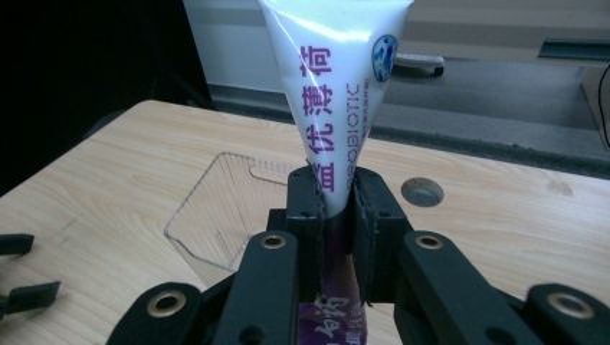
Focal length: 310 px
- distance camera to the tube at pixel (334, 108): 8 cm.
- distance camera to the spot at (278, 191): 29 cm.
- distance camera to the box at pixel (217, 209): 29 cm.
